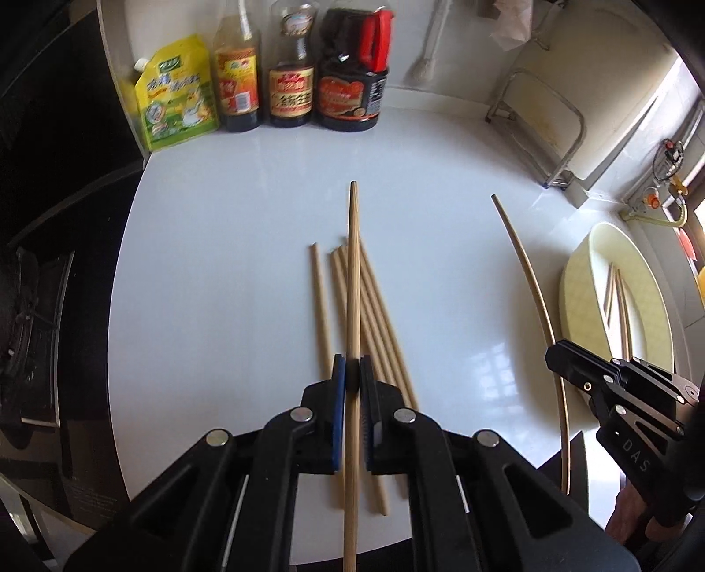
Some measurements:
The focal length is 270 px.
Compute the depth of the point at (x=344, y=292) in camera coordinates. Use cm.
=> It's roughly 23.9 centimetres from the lens.
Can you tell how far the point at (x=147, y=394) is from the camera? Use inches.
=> It's about 7.0 inches away.
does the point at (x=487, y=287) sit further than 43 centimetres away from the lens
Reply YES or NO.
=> NO.
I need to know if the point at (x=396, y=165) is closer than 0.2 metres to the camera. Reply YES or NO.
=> NO.
